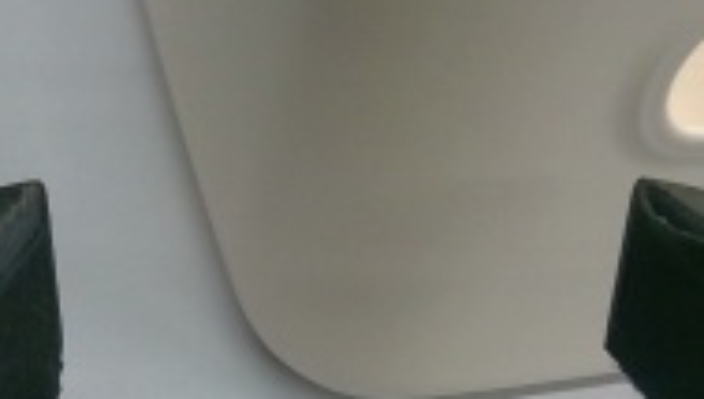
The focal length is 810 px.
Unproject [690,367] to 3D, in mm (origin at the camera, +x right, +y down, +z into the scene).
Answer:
(38, 19, 93)

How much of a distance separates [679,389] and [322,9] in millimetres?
69

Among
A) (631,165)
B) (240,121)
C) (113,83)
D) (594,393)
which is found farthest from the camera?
(113,83)

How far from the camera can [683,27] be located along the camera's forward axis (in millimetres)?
118

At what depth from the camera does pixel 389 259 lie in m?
0.144

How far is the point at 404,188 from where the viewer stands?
132 millimetres

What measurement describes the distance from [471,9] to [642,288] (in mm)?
42

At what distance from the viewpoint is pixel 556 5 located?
0.366 ft

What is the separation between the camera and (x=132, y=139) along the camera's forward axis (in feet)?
0.762

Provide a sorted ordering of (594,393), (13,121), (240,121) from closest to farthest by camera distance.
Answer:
(240,121)
(594,393)
(13,121)

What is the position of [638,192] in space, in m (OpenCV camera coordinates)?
(0.036, -0.001, 0.105)

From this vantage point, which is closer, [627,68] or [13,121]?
[627,68]

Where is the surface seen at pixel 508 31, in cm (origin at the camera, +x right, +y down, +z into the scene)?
(2.1, -2.2, 11.3)

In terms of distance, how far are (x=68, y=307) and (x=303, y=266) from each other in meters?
0.066

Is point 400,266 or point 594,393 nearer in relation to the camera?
point 400,266

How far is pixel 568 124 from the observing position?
126 mm

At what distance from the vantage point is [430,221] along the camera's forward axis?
13.8 centimetres

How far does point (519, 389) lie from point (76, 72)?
16.1 cm

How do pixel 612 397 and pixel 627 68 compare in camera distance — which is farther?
pixel 612 397

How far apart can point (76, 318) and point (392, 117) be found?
98 millimetres

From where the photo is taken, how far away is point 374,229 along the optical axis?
0.139 meters

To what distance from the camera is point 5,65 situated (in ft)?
0.796

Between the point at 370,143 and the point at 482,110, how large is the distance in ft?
0.058
